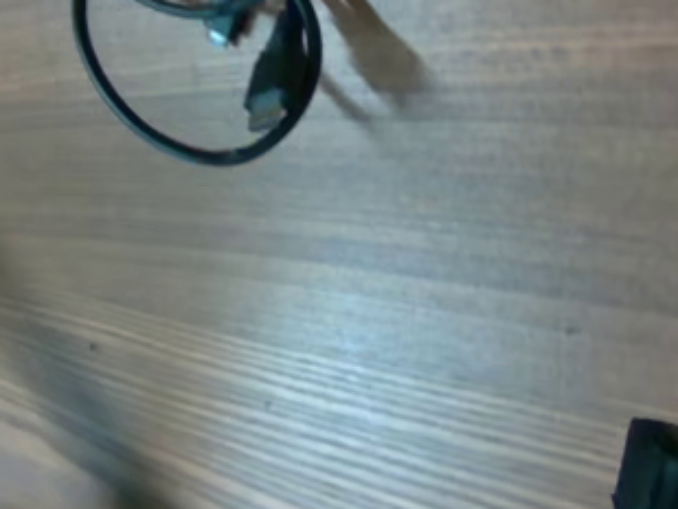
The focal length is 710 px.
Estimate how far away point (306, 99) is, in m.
0.267
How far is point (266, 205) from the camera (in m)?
0.320
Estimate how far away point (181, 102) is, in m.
0.332
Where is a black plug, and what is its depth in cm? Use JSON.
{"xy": [284, 62], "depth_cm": 25.8}
